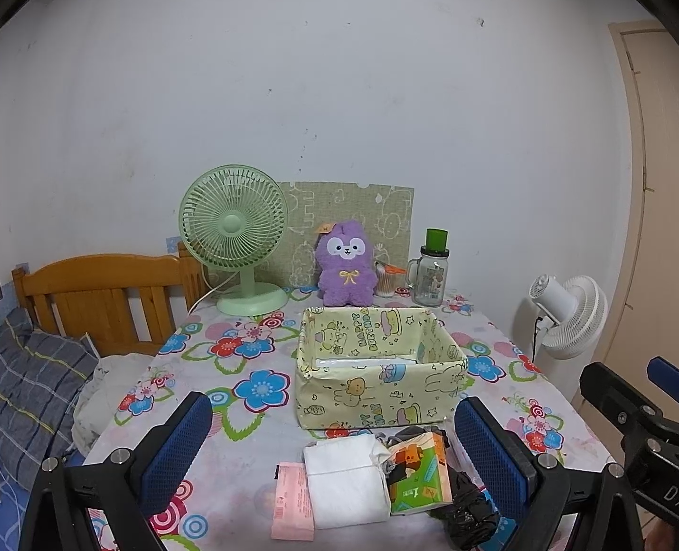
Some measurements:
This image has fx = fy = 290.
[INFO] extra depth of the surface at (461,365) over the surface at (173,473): 23.7cm.
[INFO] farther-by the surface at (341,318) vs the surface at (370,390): 13.8cm.
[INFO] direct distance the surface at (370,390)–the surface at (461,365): 10.9cm.
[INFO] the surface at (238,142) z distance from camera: 67.4cm.
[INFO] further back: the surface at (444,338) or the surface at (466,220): The surface at (466,220).
